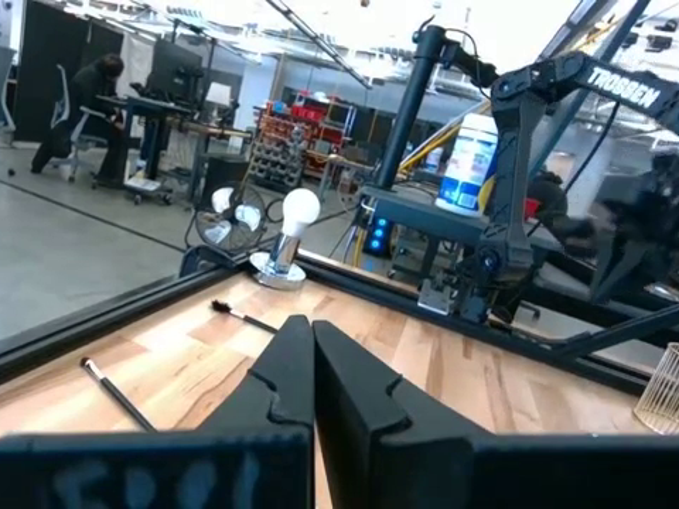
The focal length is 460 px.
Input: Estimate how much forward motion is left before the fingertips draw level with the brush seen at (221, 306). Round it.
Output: 0.31 m.
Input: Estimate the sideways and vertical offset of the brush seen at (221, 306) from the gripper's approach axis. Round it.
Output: Left 0.06 m; down 0.14 m.
